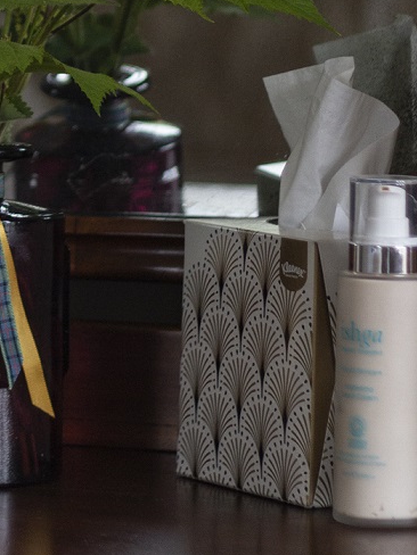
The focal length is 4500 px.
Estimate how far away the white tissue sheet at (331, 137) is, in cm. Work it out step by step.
Edges: (335, 57), (335, 239)
True size: about 8.3 cm
Size in the image = 239 - 57 = 182 px
Distance = focal length * true size / size in the image = 4500 * 8.3 / 182 = 205.2 cm
